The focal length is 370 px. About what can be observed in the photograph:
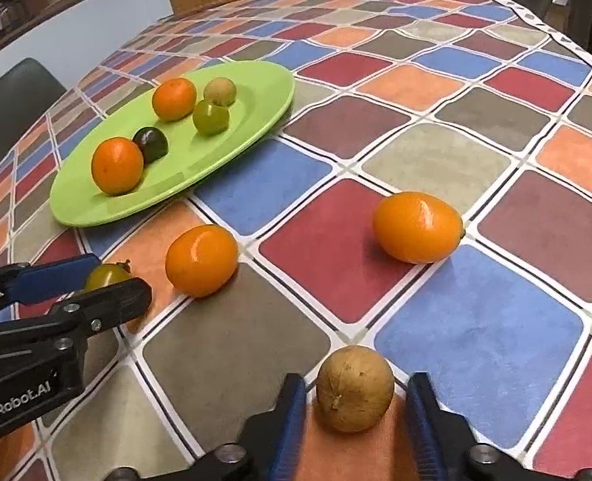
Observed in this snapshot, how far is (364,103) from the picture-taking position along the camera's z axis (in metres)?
0.263

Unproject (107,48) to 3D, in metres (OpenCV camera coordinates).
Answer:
(-0.884, -0.879, 1.377)

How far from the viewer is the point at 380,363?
109 millimetres

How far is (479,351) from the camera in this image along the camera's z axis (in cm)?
12.3

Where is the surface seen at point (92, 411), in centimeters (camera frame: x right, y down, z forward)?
(-10.0, 7.6, 14.5)

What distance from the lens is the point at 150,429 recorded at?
0.436ft

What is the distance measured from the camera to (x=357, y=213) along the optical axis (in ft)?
0.608

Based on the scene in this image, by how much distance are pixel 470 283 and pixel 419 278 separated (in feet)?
0.072

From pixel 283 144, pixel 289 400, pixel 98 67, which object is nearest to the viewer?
pixel 289 400

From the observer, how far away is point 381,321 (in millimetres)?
142

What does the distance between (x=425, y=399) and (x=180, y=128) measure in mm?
280

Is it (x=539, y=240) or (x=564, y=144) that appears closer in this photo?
(x=539, y=240)

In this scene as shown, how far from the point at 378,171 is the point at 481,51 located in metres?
0.234

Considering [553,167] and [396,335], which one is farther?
[553,167]

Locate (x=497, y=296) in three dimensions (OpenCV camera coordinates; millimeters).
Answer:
(82, 22, 136)

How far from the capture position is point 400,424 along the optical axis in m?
0.113

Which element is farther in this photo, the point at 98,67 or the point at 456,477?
the point at 98,67

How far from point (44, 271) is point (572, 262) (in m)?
0.255

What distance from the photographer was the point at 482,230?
6.30 inches

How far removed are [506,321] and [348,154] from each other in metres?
0.136

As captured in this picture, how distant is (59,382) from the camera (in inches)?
3.78

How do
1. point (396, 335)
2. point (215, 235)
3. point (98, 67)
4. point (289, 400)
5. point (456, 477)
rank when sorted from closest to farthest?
point (456, 477), point (289, 400), point (396, 335), point (215, 235), point (98, 67)

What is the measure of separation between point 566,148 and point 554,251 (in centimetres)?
9.6
